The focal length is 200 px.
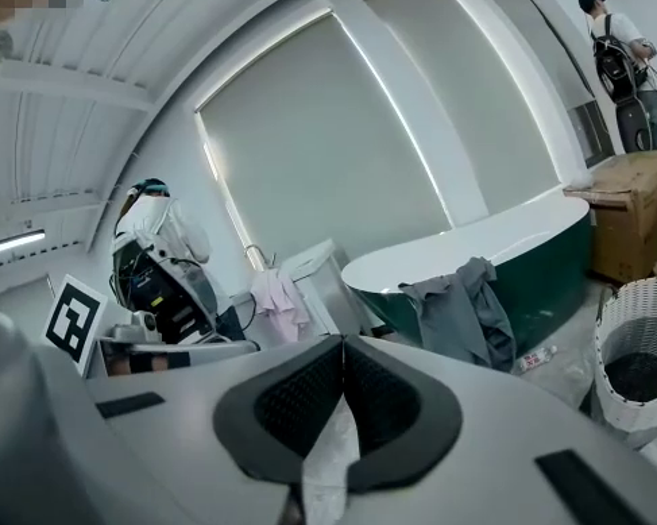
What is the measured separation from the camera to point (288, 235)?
163.4cm

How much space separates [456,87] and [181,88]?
239.8 centimetres

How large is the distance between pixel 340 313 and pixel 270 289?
42.8cm

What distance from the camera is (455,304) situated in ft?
1.731

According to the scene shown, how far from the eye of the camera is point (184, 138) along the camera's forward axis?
4.803 feet

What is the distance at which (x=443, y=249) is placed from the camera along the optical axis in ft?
3.661

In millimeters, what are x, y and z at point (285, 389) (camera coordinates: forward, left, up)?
(70, 16, -47)

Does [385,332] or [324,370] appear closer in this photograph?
[324,370]

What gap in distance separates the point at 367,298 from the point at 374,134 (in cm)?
115.0

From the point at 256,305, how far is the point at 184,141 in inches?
66.77

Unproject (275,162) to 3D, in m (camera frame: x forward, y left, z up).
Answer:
(1.489, 0.431, 0.782)

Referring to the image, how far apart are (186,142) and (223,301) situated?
1.598 metres

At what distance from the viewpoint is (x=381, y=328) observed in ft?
4.634

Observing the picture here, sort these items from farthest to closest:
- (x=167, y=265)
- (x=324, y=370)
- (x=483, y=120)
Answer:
(x=483, y=120)
(x=167, y=265)
(x=324, y=370)

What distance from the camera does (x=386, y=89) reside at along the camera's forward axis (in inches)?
42.97

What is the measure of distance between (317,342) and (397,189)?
1.403m

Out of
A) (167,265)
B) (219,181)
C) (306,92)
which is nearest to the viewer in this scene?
(167,265)

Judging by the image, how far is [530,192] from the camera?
0.992m

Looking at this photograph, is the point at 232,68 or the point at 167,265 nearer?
the point at 167,265

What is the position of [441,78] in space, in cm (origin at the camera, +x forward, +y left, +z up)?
(92.7, -75.0, 123.3)

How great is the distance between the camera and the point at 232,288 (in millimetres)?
1676

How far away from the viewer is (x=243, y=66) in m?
1.268

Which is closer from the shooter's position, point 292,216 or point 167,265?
point 167,265
